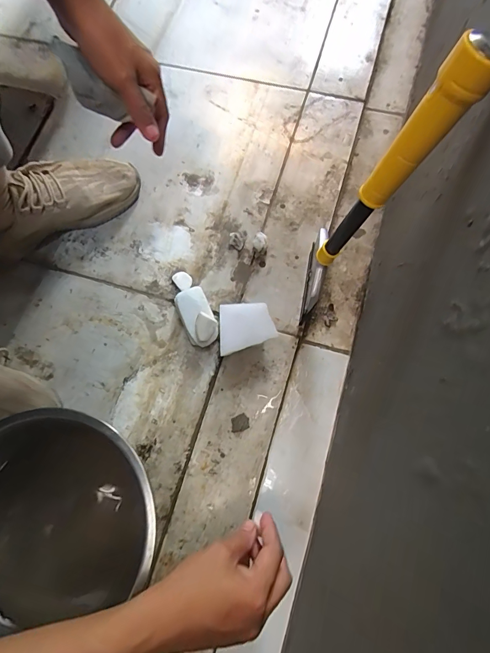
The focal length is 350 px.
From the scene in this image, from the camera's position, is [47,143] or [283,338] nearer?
[283,338]

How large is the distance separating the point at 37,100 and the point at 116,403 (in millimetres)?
515

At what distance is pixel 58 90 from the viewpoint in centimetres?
58.1

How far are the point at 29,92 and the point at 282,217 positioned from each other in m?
0.467

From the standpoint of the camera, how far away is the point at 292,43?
60.3 cm

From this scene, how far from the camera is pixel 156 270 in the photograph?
0.498 m

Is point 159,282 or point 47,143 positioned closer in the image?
point 159,282

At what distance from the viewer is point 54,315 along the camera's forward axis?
0.487 m

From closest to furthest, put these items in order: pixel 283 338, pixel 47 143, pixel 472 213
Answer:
pixel 472 213 → pixel 283 338 → pixel 47 143

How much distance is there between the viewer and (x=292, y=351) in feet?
1.505

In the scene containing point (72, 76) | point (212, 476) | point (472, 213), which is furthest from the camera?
point (212, 476)

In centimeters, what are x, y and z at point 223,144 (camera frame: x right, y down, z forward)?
(-3.3, -28.2, 55.1)

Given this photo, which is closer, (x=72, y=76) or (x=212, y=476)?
(x=72, y=76)

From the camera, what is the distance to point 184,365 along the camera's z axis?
18.04 inches

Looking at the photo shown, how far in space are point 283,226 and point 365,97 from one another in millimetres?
265

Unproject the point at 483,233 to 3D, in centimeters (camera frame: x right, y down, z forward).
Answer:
(13.1, -5.1, 19.5)

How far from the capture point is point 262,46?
60.1 centimetres

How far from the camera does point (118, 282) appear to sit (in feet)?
1.624

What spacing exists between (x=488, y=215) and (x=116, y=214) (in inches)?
18.68

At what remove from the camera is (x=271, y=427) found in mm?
432

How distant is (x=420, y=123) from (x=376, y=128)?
0.349m

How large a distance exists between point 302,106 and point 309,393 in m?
0.449

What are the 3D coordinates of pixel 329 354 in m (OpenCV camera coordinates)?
(0.110, 0.036, 0.463)
